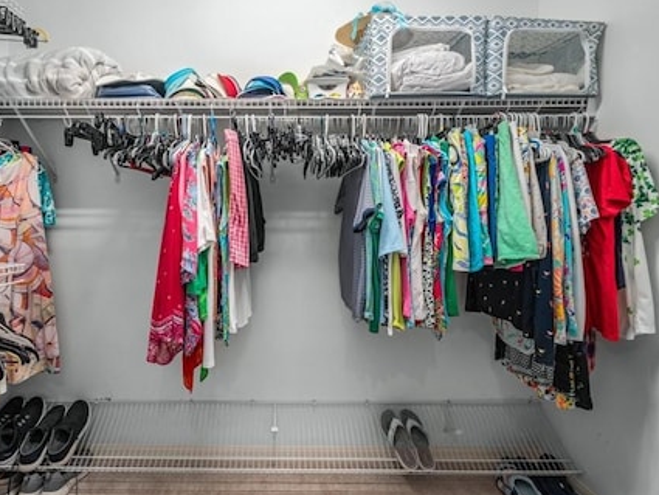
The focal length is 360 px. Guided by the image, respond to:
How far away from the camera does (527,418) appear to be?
7.41 ft

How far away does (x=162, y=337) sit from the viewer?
1338mm

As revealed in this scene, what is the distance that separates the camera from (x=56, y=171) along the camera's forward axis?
1.75 m

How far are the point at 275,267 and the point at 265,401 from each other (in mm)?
745

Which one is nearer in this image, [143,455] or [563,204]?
[563,204]

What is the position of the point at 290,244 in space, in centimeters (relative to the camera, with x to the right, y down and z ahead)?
(-23, -3, 198)

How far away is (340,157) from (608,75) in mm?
1248

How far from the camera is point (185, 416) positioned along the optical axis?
198 centimetres

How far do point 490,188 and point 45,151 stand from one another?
7.09ft

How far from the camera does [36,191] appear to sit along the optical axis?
5.13ft

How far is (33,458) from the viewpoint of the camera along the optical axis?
5.10ft

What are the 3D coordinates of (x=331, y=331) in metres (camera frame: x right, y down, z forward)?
(-0.02, 0.45, 2.07)

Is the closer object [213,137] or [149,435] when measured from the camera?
[213,137]

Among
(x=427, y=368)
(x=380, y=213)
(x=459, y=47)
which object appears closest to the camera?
(x=380, y=213)

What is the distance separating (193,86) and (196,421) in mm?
1744

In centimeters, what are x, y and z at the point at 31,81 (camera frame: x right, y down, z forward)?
(-135, -75, 141)

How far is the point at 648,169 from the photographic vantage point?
157 cm

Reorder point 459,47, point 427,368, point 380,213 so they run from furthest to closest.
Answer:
1. point 427,368
2. point 459,47
3. point 380,213

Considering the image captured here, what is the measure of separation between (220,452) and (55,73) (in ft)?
6.73

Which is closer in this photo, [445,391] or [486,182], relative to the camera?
[486,182]

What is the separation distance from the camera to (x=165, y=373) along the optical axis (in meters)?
1.96

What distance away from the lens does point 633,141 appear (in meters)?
1.59

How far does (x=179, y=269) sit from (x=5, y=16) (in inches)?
46.2
